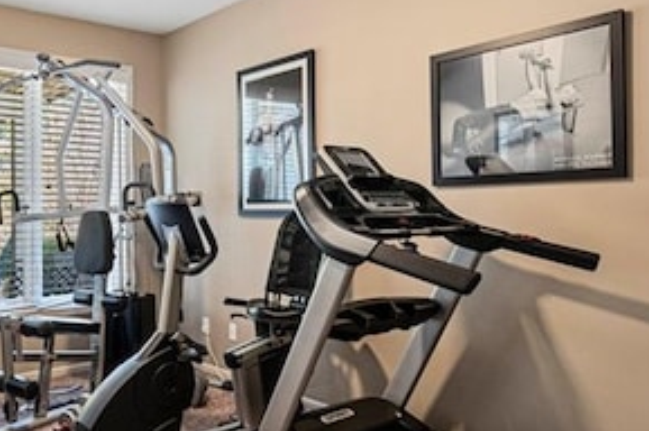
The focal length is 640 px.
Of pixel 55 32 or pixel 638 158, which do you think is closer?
pixel 638 158

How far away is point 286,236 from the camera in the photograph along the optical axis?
3303 millimetres

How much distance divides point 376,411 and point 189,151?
2431 millimetres

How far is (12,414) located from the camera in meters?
3.09

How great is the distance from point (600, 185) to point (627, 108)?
0.29 meters

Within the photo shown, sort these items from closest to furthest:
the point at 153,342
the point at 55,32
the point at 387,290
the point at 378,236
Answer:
the point at 378,236, the point at 153,342, the point at 387,290, the point at 55,32

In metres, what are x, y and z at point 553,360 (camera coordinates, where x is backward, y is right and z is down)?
(-2.82, 0.86, 0.57)

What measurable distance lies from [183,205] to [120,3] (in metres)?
1.86

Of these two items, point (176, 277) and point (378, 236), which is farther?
point (176, 277)

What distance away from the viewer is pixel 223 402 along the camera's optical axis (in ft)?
12.3

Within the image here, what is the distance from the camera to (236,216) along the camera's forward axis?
4219mm

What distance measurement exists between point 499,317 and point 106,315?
80.3 inches

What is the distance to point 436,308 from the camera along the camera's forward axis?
291 cm

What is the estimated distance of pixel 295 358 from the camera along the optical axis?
253cm

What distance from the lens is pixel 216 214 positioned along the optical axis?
4.35 metres

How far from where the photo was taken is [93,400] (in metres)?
2.58

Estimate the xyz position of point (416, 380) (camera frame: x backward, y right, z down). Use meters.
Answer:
(-2.96, 0.36, 0.72)

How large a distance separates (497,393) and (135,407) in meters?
1.54

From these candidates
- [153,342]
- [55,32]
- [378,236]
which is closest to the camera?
[378,236]

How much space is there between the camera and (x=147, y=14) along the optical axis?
4.31 meters

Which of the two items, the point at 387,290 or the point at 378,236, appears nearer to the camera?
the point at 378,236

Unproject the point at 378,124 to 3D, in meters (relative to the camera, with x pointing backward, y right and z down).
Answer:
(-3.44, 0.24, -0.47)

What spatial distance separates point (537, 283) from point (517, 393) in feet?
1.53
